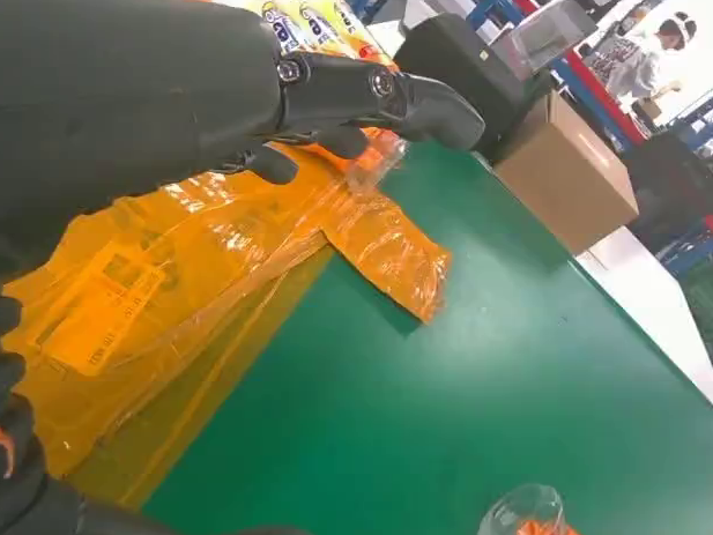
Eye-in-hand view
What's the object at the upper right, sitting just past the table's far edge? It's a brown cardboard box.
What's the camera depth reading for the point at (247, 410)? 290mm
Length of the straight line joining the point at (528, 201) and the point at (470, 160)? 128mm
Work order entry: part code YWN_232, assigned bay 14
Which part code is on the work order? YWN_232
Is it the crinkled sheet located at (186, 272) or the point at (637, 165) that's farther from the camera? the point at (637, 165)
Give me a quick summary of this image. A black robotic hand reaches over orange plastic packaging on a green table, with boxes and a person in the background.
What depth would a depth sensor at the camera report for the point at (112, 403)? 242mm
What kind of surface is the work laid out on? It's a smooth, slightly shiny green tabletop.
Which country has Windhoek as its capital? Namibia
